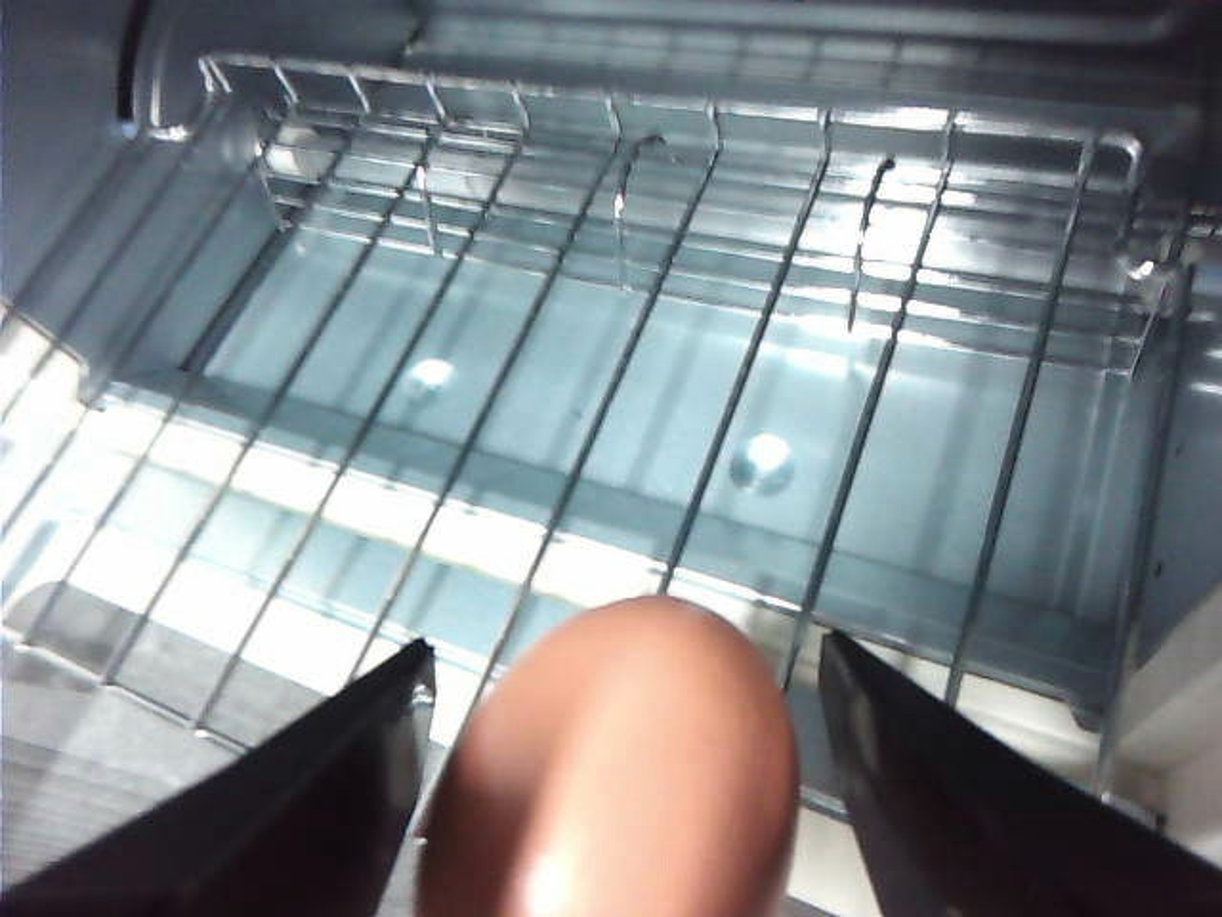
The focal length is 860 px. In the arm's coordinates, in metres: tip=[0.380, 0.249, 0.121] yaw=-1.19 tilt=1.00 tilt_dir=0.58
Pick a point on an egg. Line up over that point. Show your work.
Egg: pixel (611, 767)
Going straight down, the gripper lands at: (633, 662)
Error right in the image: about 0.004 m
Error up in the image: about -0.020 m
Image right, in the arm's axes = (cos(yaw), sin(yaw)) = (cos(-1.19), sin(-1.19)) = (0.372, -0.928)
Image up, in the arm's axes = (-sin(yaw), cos(yaw)) = (0.928, 0.372)
Move = error right * image right + error up * image up = 0.004 * (0.372, -0.928) + (-0.020) * (0.928, 0.372) = (-0.017, -0.011) m
New position = tip + move = (0.380, 0.249) + (-0.017, -0.011) = (0.363, 0.238) m
Length of the move = sqrt((-0.017)^2 + (-0.011)^2) = 0.02025 m
Lined up before moving (within 0.02 m)? 0.02025 >= 0.02, so no
